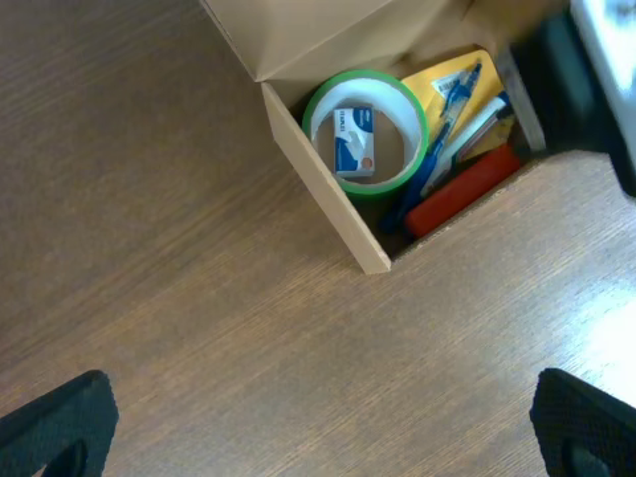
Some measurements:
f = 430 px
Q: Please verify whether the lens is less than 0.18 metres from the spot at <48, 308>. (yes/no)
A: No
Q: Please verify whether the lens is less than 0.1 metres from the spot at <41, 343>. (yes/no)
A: No
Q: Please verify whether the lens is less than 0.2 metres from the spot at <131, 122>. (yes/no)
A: No
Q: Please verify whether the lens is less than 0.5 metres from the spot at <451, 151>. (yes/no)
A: Yes
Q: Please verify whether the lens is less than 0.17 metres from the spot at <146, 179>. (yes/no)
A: No
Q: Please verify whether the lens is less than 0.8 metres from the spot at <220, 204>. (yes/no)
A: Yes
